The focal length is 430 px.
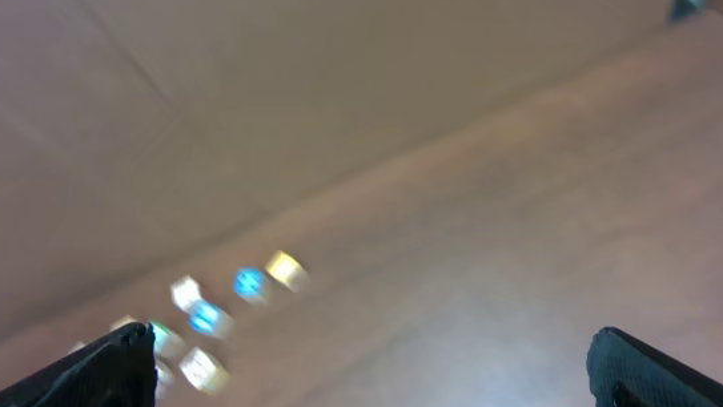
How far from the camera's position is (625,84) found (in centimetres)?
57.3

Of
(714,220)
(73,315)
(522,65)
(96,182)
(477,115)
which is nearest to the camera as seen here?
(714,220)

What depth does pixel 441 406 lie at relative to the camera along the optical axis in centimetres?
42.9

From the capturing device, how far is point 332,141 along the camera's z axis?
604mm

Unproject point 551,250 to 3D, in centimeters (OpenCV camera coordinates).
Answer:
(21.5, 5.3, 47.7)

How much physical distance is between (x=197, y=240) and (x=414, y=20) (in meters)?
0.450

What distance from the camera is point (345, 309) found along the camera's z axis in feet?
1.730

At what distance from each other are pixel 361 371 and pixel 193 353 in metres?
0.233

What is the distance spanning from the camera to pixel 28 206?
558 millimetres

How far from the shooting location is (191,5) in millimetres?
432

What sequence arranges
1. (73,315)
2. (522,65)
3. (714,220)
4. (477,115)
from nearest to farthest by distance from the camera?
(714,220)
(522,65)
(477,115)
(73,315)

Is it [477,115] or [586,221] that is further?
[477,115]

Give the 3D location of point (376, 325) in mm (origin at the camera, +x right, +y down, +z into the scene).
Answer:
(18, 140, 502)

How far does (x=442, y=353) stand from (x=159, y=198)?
0.421 m

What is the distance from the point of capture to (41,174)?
529mm

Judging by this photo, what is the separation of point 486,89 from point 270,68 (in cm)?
30.4

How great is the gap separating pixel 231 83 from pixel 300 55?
8.7 cm

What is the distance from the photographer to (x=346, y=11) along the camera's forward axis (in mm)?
477

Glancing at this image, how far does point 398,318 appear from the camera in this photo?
0.497 meters

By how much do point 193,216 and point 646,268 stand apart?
22.73 inches

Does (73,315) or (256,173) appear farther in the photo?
(73,315)

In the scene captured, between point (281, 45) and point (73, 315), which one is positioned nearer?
point (281, 45)

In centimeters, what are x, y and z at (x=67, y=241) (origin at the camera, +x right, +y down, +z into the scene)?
(-40.5, 5.2, 61.4)
